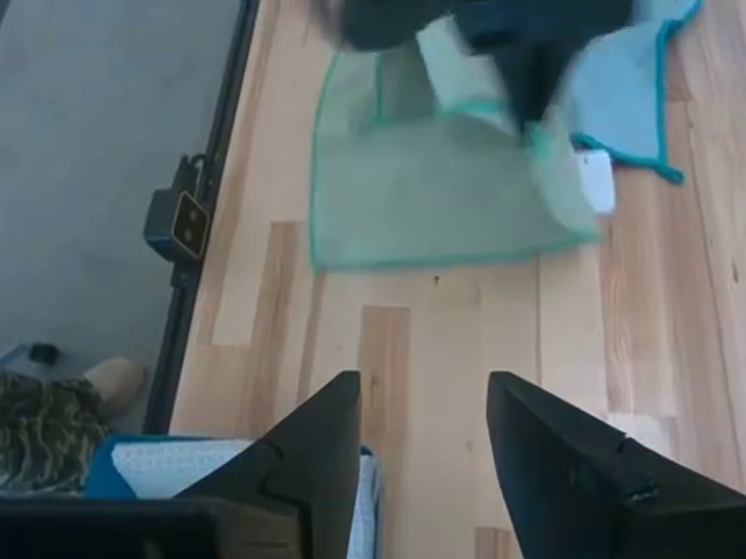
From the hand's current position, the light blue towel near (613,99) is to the right.
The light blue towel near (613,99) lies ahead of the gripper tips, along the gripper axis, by 15.0 inches.
